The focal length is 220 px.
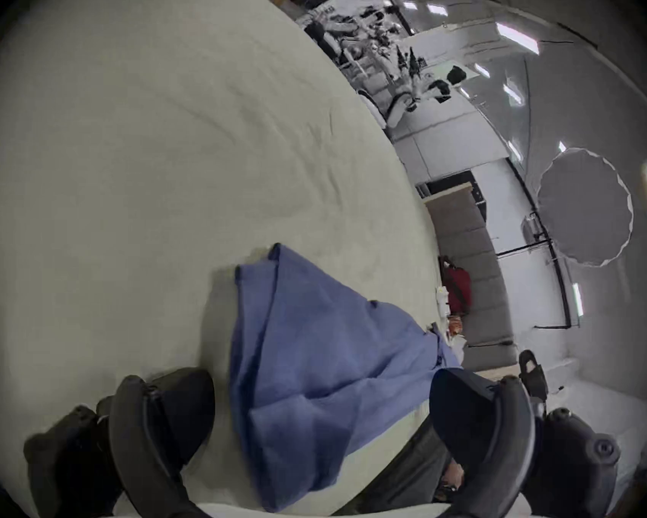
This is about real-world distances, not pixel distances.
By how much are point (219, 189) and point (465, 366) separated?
3.999 feet

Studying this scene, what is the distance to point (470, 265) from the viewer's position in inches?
40.41

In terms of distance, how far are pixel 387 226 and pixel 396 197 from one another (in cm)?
22.0

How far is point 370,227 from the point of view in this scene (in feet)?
0.99

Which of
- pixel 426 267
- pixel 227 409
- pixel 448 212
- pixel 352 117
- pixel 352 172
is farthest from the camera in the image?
pixel 448 212

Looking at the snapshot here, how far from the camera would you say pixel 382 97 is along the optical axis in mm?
3398

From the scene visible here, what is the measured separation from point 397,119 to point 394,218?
95.10 inches

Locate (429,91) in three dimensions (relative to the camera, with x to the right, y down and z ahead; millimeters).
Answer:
(1104, -1775, 1656)

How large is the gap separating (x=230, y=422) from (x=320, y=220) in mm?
169

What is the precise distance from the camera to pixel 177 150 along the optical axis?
0.10m

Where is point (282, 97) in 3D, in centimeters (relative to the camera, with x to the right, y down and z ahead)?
(-4.7, -19.0, 20.8)

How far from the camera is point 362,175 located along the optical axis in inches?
13.66

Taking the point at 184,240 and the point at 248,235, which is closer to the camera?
the point at 184,240

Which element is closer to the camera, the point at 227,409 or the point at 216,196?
the point at 227,409

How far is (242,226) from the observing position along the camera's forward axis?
12.3 cm

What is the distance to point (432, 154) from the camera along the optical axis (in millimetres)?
2628

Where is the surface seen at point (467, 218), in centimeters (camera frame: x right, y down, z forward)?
(87.3, -25.8, 112.5)

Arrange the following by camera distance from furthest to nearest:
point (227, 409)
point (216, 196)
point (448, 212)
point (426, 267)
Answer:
point (448, 212), point (426, 267), point (216, 196), point (227, 409)

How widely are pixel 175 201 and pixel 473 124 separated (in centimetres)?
368.7

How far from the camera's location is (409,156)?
2850 millimetres

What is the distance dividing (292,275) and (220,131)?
113 millimetres

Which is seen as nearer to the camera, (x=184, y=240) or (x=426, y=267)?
(x=184, y=240)

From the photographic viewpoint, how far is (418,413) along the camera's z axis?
311 mm
